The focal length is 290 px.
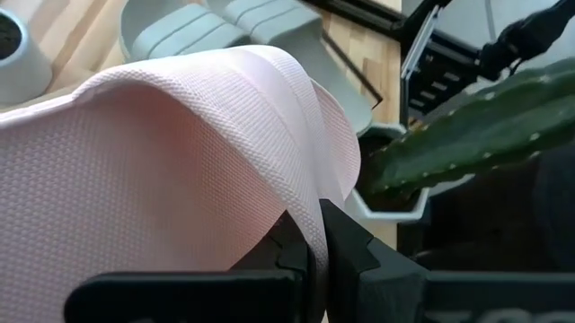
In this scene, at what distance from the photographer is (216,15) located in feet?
0.978

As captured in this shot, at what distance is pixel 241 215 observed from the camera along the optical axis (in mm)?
130

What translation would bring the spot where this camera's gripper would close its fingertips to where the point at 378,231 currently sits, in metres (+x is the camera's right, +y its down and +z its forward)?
(0.143, 0.098, 0.391)

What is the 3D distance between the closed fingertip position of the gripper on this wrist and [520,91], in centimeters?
19.9

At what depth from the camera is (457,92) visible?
2.538ft

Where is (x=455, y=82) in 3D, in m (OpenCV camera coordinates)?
(0.431, -0.209, 0.747)

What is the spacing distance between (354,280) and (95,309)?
1.81 inches

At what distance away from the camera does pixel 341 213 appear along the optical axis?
0.298 ft

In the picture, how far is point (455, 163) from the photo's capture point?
0.258 metres

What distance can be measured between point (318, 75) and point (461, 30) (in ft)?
8.190

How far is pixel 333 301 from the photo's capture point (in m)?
0.076

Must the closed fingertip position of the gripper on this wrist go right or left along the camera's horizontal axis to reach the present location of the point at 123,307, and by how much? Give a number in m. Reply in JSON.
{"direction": "left", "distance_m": 0.030}

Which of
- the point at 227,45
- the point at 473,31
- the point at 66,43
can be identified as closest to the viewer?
the point at 227,45

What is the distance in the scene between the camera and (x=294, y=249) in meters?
0.066

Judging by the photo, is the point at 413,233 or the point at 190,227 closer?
the point at 190,227

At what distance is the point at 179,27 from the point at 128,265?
0.796 ft

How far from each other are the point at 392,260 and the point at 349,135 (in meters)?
0.112

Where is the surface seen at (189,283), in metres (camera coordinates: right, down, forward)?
(-0.012, 0.014, 0.033)

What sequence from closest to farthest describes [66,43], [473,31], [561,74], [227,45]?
[561,74] < [227,45] < [66,43] < [473,31]

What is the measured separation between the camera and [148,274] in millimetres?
34

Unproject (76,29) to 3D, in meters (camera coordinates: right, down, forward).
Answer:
(-0.333, -0.211, 0.450)

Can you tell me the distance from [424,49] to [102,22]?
667mm

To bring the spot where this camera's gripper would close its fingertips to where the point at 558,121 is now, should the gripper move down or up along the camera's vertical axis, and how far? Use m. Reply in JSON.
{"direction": "up", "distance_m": 0.047}

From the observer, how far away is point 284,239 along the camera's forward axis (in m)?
0.071

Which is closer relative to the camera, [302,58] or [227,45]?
[227,45]

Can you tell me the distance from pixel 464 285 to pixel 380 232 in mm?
497

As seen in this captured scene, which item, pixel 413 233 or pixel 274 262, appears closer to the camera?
pixel 274 262
